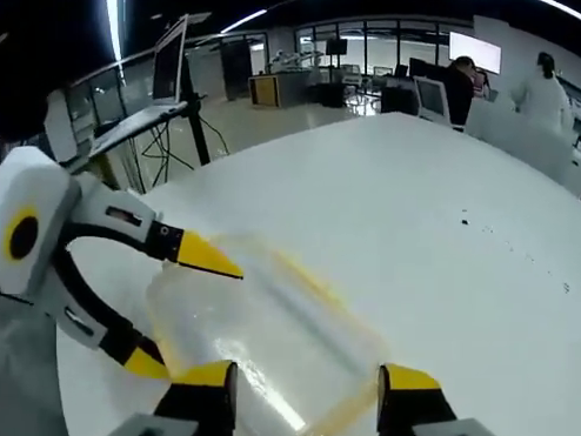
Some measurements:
Q1. What is the distance between the camera and the point at [422, 65]? Reply in plain English.
A1. I'd estimate 308.3 centimeters.

Q2. The white worktop seen at [456, 252] vs the container seen at [262, 351], which is nearer the lens? Reply in plain English.
A2. Going with the container.

Q3. Which one is closer to the lens, the point at [221, 336] or the point at [191, 418], in this image? Reply in plain English.
A3. It looks like the point at [191, 418] is nearer.

Q4. Can you tell if the point at [205, 155] is more than 200 centimeters away from the camera? True or false?
A4. False.

Q5. Between the point at [395, 310] and the point at [151, 213], which is at greater depth? Reply in plain English.
A5. That would be the point at [395, 310].

